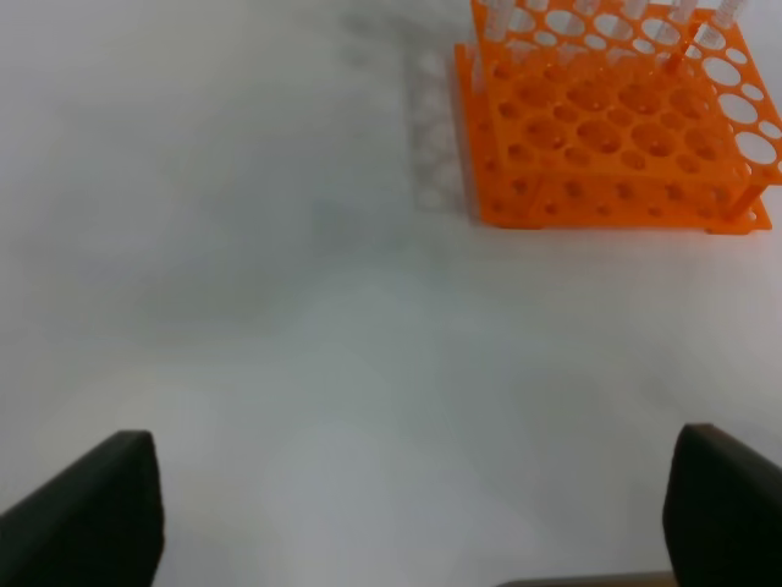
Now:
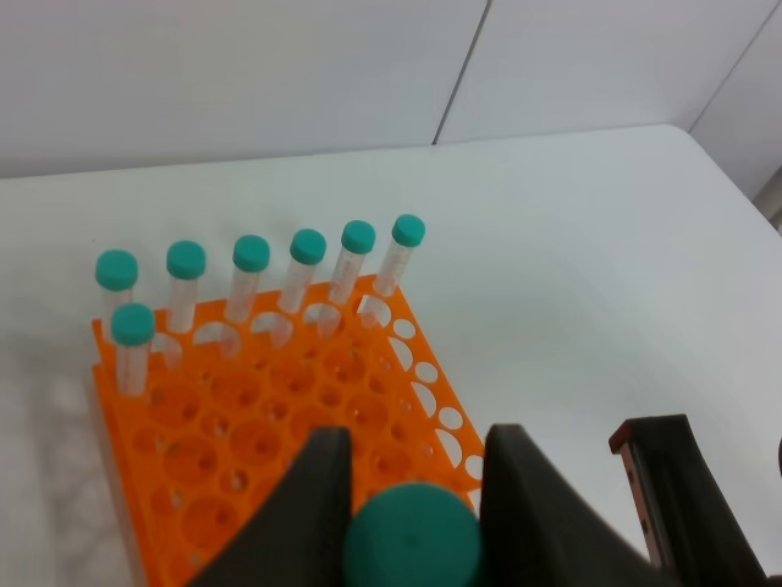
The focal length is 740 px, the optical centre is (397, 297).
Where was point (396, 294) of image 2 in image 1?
[733, 28]
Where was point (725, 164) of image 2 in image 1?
out of view
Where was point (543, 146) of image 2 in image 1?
out of view
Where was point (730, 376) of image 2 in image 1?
out of view
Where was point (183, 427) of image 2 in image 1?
[527, 78]
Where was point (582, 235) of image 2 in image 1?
out of view
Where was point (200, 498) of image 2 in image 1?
[537, 119]
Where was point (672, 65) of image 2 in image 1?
out of view
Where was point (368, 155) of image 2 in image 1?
out of view
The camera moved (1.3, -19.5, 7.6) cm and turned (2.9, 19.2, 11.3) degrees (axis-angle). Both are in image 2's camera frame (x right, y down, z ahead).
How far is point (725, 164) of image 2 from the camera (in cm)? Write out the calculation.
Match in image 1: out of view, so can't triangulate
Depth: about 110.8 cm
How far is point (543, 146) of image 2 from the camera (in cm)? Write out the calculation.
Match in image 1: out of view, so can't triangulate
Depth: about 84.1 cm
